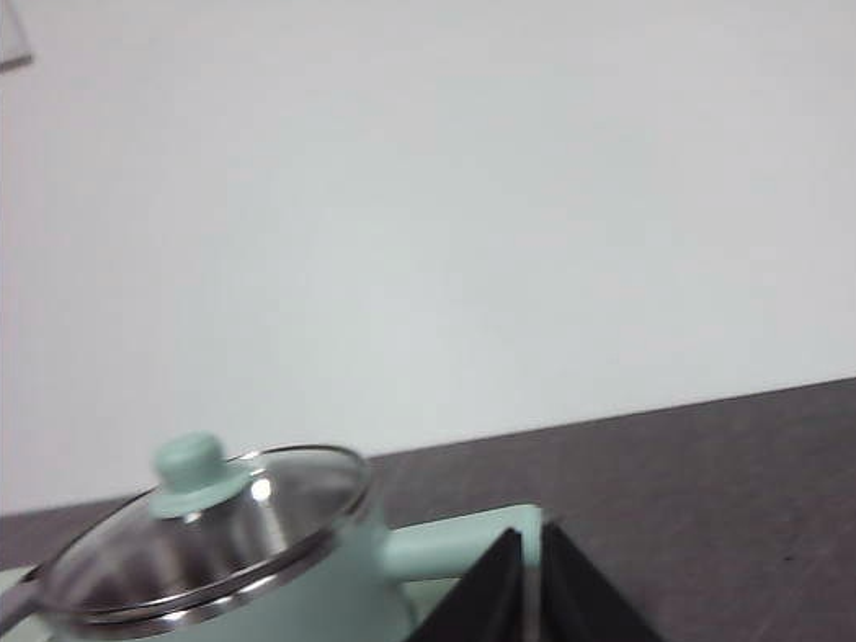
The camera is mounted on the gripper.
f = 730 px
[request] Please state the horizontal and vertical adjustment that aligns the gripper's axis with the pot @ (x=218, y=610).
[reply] Left: 5.0 in and down: 5.0 in
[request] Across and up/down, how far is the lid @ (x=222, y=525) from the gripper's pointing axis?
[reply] Left: 5.5 in and down: 4.5 in
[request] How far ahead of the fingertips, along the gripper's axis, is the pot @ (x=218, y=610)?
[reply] 5.6 in
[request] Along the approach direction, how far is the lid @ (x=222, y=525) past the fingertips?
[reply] 7.3 in
